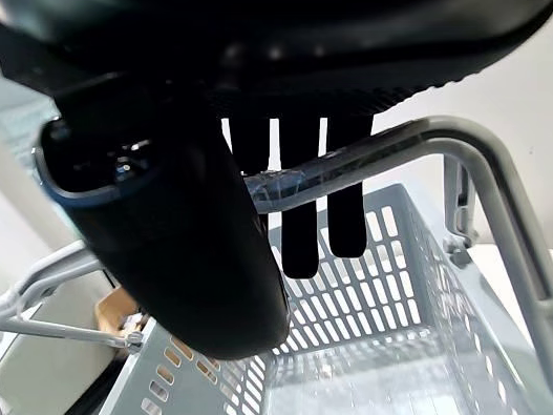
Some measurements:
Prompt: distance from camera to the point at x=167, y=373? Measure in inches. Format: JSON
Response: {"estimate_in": 10.8}

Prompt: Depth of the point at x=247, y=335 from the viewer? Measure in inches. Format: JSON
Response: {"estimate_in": 2.9}

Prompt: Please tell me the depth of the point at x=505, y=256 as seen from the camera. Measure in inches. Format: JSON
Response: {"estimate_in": 3.7}

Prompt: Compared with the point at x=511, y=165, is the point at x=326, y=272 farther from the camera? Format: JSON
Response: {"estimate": true}

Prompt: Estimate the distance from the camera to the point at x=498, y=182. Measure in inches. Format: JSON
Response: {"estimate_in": 3.6}

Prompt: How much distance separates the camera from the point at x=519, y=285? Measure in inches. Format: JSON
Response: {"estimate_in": 3.7}

